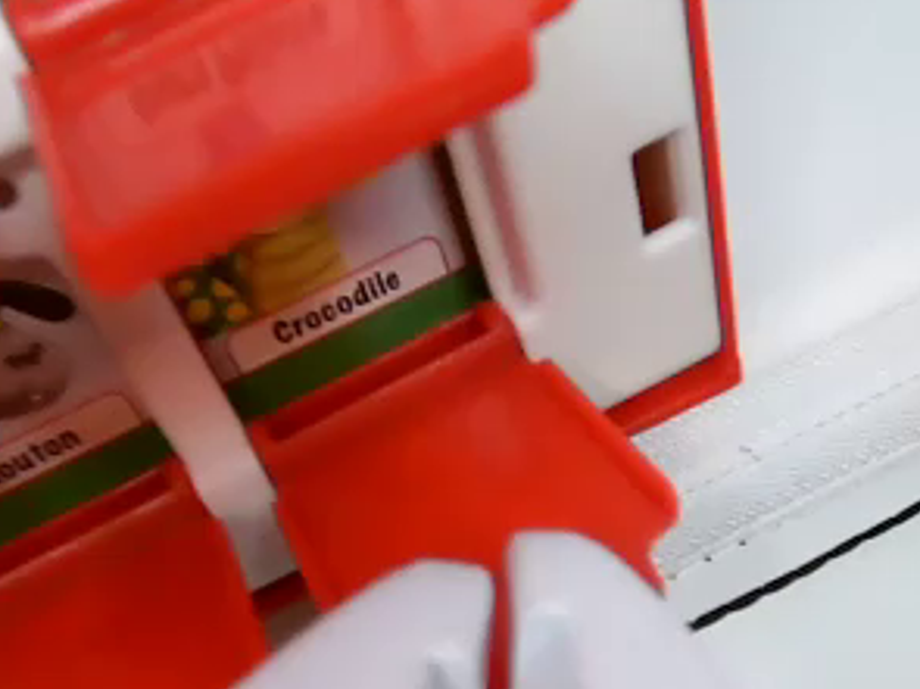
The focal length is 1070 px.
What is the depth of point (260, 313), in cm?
9.5
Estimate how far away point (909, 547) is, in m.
0.127
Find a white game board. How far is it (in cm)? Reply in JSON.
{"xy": [581, 67], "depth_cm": 8.2}
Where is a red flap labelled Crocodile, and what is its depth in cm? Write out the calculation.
Pixel: (460, 466)
Endpoints: (265, 465), (629, 441)
Size in pixels = √((629 - 265)² + (465 - 441)²) = 365 px
Real size ≈ 3.2 cm
Distance = focal length × real size / size in pixels = 1070 × 3.2 / 365 = 9.4 cm
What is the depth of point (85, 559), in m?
0.095
